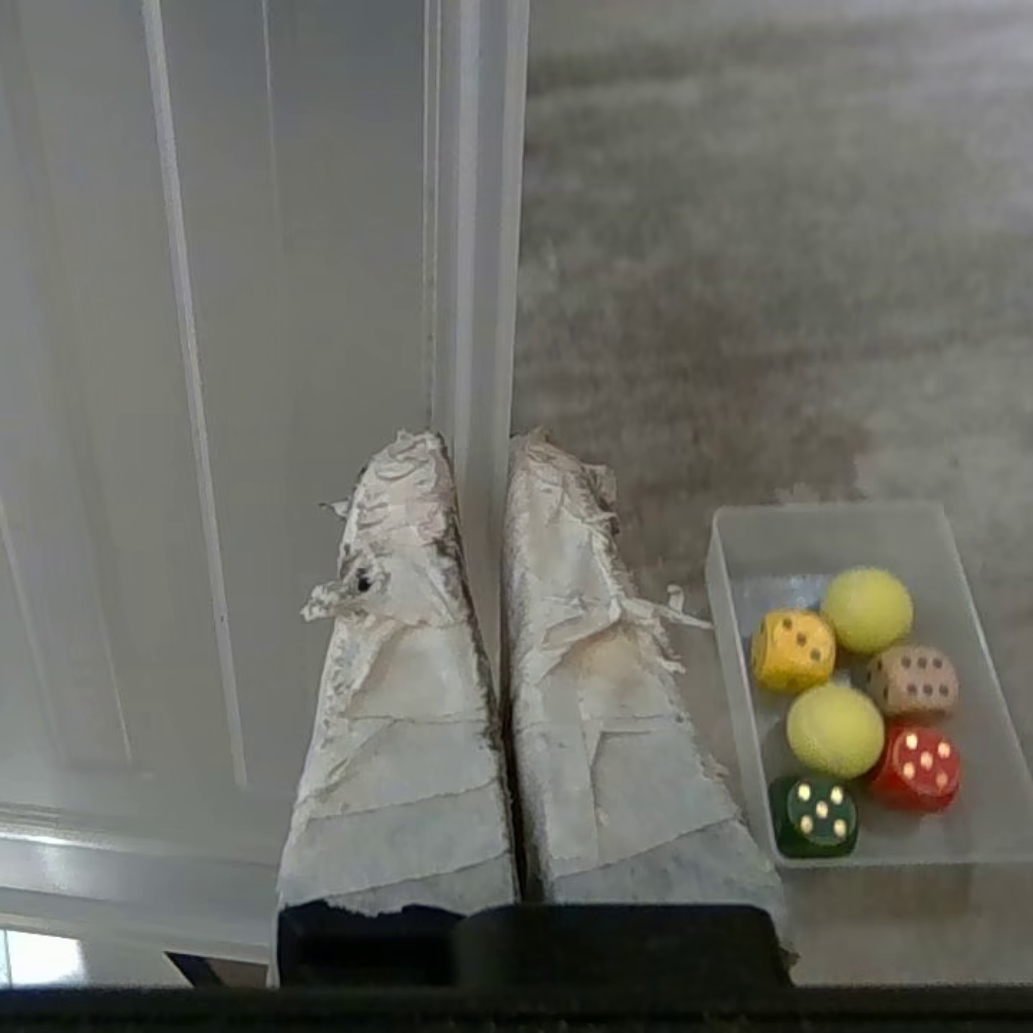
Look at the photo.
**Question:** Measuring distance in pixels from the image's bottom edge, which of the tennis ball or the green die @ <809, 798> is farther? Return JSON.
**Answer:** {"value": "the tennis ball"}

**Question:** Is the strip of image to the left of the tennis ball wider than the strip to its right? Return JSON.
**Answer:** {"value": "yes"}

